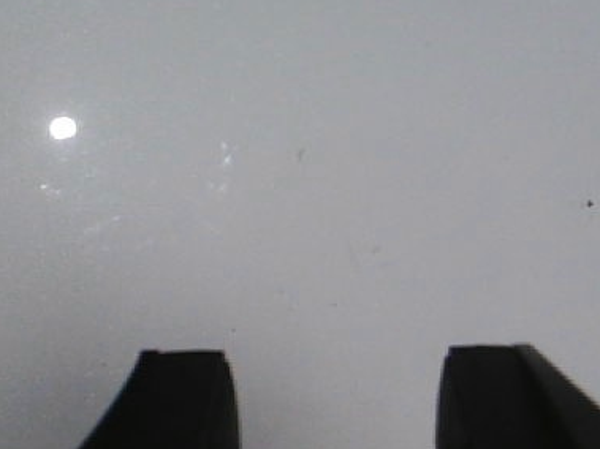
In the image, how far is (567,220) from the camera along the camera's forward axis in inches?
15.49

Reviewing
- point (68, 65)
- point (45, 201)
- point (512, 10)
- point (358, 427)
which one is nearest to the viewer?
point (358, 427)

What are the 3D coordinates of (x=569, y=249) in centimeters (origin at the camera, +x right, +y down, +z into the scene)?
(13.4, 1.2, 38.7)

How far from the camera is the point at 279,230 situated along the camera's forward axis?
1.232 ft

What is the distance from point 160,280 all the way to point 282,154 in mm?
89

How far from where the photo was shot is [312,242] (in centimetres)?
37.5

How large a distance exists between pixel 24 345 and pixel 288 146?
155mm

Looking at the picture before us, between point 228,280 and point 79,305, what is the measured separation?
6.6 cm

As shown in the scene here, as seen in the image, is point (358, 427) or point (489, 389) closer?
point (489, 389)

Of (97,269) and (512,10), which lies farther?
(512,10)

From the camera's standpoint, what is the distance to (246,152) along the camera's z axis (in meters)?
0.392

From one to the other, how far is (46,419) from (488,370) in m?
0.265

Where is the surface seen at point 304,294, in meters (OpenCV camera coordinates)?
(0.002, 0.033, 0.363)

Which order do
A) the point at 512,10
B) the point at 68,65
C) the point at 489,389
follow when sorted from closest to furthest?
the point at 489,389
the point at 68,65
the point at 512,10

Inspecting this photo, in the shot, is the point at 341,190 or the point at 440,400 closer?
the point at 440,400

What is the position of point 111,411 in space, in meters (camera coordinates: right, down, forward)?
(-0.023, 0.023, 0.097)

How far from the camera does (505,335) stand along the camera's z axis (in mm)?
364

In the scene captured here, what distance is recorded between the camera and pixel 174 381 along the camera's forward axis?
0.102m

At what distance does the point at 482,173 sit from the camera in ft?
1.315

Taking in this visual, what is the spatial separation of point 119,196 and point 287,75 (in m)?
0.111

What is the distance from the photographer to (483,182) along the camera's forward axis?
0.398m

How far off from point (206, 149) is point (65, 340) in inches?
4.48

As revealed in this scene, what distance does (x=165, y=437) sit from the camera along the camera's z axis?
0.091 m
